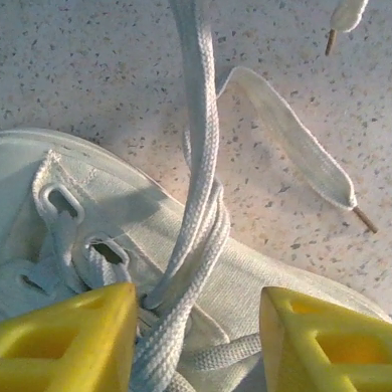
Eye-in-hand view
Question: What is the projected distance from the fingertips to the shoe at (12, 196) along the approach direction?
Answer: approximately 79 mm

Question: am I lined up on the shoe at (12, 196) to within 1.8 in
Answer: no

